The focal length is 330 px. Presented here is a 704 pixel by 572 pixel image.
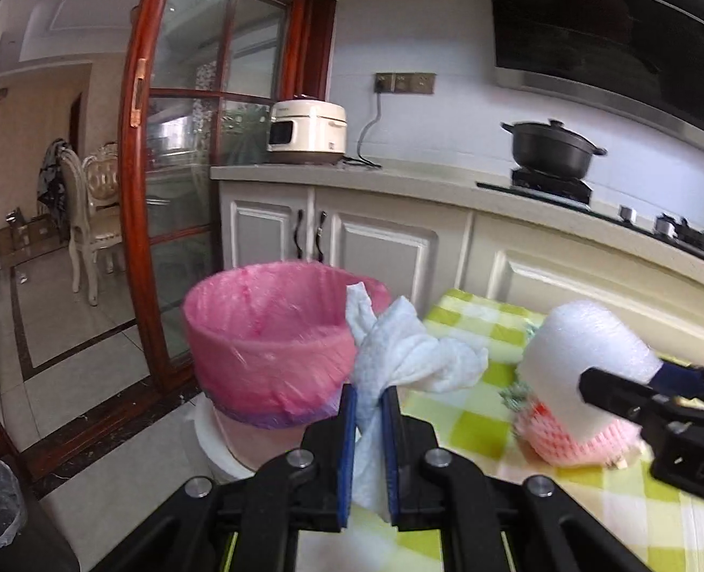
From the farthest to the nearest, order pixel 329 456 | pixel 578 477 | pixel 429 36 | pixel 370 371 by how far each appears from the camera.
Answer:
pixel 429 36 > pixel 578 477 > pixel 370 371 > pixel 329 456

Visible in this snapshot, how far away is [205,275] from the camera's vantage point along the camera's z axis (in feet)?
4.00

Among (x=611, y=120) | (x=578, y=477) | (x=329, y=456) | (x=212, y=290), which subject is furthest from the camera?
(x=611, y=120)

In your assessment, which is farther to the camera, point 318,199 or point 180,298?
point 180,298

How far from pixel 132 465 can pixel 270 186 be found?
3.133 ft

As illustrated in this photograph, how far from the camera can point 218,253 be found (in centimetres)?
125.1

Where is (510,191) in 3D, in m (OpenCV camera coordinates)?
(0.311, -0.195, 0.591)

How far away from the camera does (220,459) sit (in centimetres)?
39.1

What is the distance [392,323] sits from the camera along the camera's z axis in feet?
0.42

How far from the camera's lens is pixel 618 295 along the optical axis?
486 millimetres

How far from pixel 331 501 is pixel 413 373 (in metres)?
0.06

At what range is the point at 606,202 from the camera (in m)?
0.86

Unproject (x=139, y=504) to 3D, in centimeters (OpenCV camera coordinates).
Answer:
(-62.6, 60.0, 64.5)

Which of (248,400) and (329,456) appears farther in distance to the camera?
(248,400)

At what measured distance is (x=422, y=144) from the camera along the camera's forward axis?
1.16 meters

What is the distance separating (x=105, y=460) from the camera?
2.456 ft

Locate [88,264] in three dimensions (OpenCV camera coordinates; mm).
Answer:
(-1716, -181, 1652)

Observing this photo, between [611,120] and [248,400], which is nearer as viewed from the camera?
[248,400]

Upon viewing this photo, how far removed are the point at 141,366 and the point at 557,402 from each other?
1.55 metres

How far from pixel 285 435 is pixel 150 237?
92.8cm

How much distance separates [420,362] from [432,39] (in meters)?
1.34

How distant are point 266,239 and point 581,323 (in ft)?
2.84

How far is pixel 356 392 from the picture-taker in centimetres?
11.4
